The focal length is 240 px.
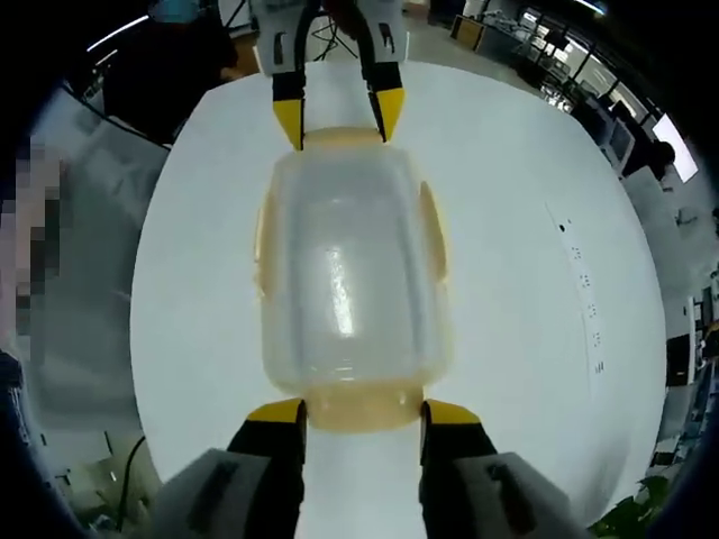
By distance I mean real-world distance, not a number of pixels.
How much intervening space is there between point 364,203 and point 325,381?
0.17m

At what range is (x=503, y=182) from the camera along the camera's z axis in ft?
0.83

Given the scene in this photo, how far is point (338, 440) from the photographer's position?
17.0 cm

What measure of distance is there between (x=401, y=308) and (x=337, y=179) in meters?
0.15

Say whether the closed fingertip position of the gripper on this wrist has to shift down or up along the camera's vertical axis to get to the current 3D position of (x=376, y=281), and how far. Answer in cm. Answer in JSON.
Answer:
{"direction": "up", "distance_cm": 6.0}

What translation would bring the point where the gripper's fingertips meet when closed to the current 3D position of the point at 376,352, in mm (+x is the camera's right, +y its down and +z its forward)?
(1, -1, 63)

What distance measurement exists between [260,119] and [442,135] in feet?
0.89

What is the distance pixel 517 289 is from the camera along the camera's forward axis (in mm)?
213

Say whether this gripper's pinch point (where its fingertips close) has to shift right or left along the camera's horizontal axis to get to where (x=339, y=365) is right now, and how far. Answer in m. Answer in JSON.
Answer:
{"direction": "left", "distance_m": 0.029}

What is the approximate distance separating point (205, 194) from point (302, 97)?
18.4 centimetres

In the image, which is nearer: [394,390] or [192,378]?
[394,390]

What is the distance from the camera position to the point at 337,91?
293 millimetres

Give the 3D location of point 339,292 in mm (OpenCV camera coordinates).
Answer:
(-18, 5, 201)

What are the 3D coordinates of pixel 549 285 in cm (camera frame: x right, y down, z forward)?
(22.5, -0.1, 21.7)

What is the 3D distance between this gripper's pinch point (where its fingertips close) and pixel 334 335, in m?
0.07

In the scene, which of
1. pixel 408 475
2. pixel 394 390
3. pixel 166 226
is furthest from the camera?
pixel 166 226

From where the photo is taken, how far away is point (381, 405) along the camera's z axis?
11.1 centimetres

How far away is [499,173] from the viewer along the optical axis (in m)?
0.26

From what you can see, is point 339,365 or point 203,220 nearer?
point 339,365

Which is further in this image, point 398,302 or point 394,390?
point 398,302

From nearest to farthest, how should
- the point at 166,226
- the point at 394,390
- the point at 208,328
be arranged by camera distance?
the point at 394,390
the point at 208,328
the point at 166,226

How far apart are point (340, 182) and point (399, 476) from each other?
0.973 ft

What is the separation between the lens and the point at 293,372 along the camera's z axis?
0.18 m

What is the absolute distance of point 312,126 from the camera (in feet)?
0.86

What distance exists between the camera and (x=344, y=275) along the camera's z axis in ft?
0.67

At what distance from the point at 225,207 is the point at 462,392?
0.31 metres

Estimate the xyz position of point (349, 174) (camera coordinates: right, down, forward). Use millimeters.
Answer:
(-13, -121, 235)
